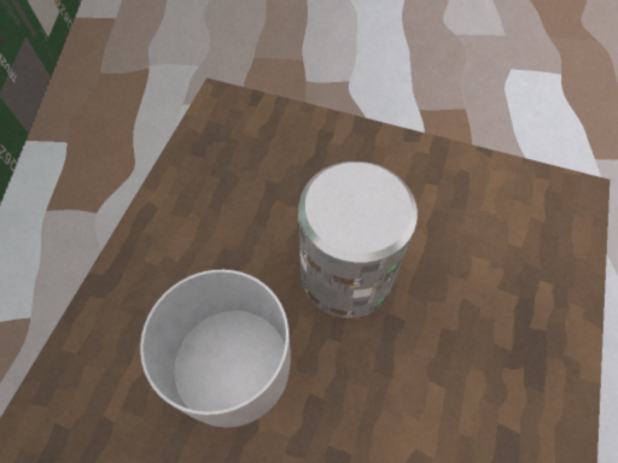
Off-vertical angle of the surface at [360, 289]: 0 degrees
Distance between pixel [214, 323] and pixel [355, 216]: 6.0 in
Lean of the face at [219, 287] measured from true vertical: 1 degree
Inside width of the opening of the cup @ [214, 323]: 3.4 in
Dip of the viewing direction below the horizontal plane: 61 degrees
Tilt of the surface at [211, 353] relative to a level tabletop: 0 degrees
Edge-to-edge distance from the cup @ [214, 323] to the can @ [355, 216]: 1.3 in
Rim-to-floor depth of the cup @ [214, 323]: 2.8 in
